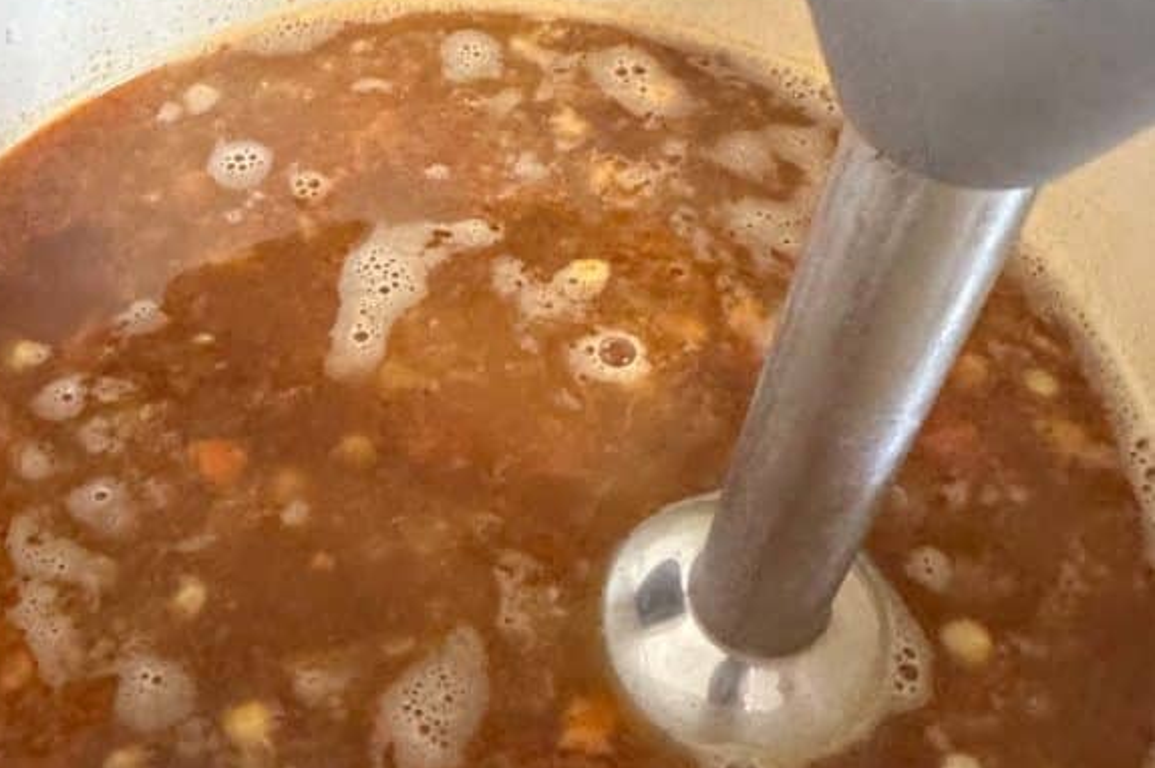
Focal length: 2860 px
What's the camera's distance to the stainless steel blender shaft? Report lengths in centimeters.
I'd say 58.9 cm.
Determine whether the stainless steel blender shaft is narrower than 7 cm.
Yep
